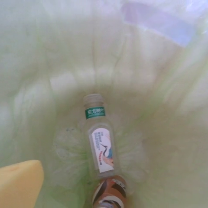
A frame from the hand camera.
Prompt: Would the gripper still be short of the green-banded bottle at column 101, row 139 after advancing 31 centimetres in the direction it points? Reply YES or NO.
Response: NO

Prompt: How far left or right of the fingertips is the green-banded bottle at column 101, row 139? (in cm)
Response: left: 4.8

